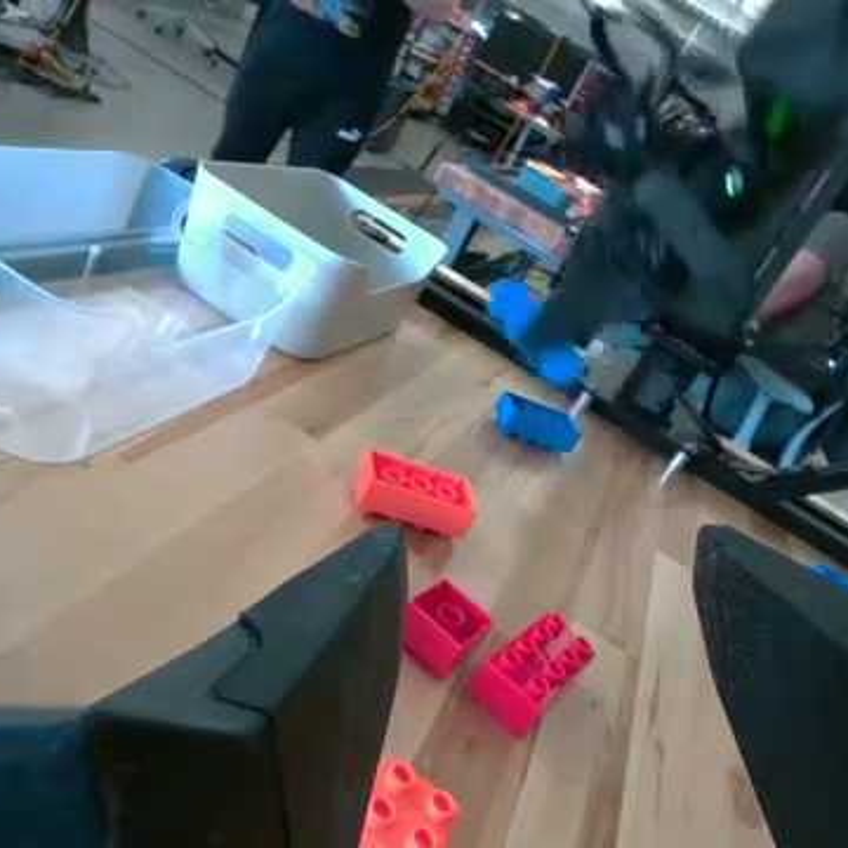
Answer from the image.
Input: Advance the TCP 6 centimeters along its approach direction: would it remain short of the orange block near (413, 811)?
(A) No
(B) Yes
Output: B
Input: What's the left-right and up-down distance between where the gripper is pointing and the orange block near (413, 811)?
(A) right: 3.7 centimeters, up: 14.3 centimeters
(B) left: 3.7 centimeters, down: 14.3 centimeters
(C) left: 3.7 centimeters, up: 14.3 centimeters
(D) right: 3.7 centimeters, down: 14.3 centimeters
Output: B
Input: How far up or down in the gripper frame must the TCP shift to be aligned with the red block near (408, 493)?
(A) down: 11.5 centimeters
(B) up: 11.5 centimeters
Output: A
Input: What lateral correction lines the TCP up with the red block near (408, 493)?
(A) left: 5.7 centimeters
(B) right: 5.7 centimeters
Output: A
